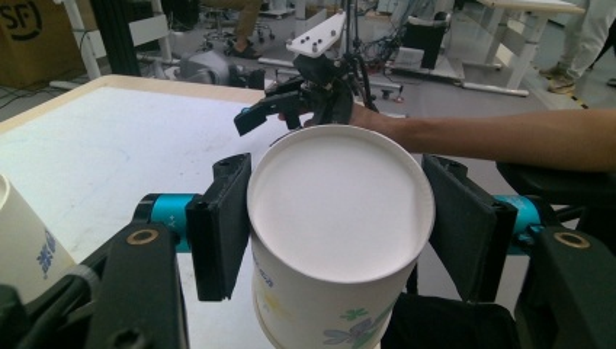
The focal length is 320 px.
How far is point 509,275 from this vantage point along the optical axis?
41.52 inches

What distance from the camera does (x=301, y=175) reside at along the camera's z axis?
90 millimetres

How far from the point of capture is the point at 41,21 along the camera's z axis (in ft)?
6.173

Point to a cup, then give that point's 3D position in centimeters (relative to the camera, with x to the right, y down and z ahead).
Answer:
(21, 240), at (-7.8, 1.8, 8.5)

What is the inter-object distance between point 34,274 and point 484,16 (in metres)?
3.916

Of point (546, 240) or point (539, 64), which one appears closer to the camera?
point (546, 240)

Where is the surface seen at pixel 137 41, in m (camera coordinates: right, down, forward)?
(-1.113, -0.867, 2.054)

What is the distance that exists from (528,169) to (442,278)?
0.730 m

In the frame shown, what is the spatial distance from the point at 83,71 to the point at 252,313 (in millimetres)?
2594

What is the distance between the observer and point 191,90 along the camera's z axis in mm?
632

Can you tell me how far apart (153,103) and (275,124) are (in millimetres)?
227

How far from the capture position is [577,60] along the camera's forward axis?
242.2 centimetres

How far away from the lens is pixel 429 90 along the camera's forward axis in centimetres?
232.7

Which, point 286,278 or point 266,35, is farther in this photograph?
point 266,35

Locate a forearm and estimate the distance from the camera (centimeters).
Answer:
(509, 134), 35.8 centimeters

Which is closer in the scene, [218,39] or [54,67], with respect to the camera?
[54,67]

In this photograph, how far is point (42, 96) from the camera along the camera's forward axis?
186.1cm

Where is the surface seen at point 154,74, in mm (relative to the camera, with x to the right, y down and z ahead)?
(-1008, -653, 2077)

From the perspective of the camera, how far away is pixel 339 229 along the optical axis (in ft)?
0.266
